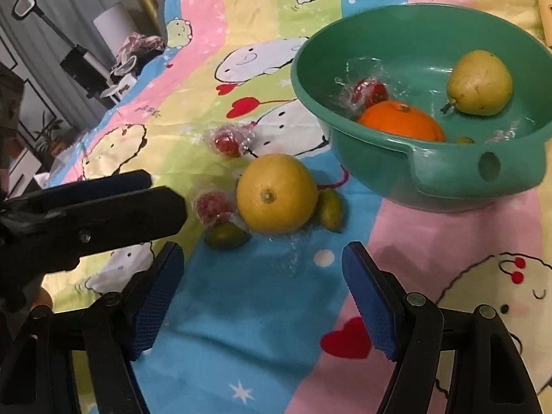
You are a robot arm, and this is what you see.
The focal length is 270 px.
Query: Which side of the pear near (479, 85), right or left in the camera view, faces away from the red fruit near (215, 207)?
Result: right
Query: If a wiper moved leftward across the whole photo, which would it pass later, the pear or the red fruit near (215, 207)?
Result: the red fruit
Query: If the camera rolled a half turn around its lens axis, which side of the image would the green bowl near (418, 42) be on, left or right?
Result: left
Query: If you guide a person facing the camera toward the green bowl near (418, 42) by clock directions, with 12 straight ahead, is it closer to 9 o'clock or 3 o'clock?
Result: 9 o'clock
